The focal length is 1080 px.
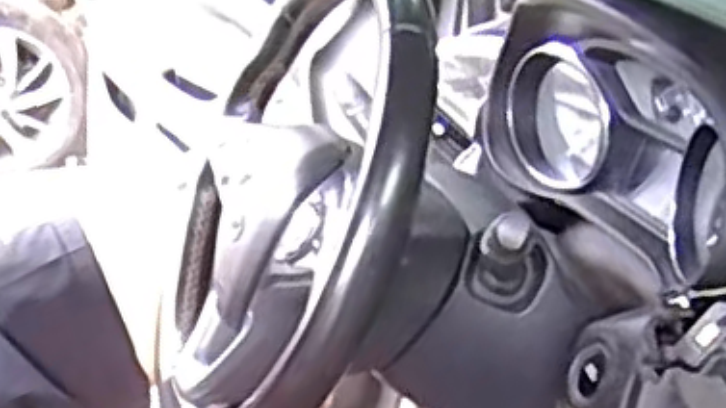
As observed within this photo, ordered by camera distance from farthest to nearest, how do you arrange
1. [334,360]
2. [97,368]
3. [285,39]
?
[97,368] > [285,39] > [334,360]

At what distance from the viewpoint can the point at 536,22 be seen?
0.909m

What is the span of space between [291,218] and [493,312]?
15.5cm

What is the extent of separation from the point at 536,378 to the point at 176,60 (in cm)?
114.3

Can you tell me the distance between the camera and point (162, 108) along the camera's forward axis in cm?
180.0

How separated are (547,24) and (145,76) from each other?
103.1 cm

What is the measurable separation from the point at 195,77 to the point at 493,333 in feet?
3.581

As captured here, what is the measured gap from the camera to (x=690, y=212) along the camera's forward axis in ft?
2.536

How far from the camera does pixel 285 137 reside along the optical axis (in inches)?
31.52

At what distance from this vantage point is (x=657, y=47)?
685mm

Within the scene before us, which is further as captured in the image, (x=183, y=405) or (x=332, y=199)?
(x=183, y=405)

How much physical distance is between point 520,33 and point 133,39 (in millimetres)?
1036

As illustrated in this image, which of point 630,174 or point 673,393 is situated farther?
point 630,174

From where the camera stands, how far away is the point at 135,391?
95.5 centimetres

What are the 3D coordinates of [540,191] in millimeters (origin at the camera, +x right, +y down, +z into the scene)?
(150, -11, 926)

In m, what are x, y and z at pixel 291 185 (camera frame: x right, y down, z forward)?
(-0.047, -0.012, 0.705)

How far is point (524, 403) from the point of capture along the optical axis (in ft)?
2.440

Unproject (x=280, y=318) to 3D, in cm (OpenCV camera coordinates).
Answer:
(-5.3, 7.3, 69.1)

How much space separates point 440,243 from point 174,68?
1.129m

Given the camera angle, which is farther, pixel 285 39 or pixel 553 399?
pixel 285 39

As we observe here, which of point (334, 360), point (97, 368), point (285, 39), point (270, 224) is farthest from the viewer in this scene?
point (97, 368)

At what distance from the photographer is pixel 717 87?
2.141ft

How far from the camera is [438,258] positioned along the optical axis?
2.314 ft
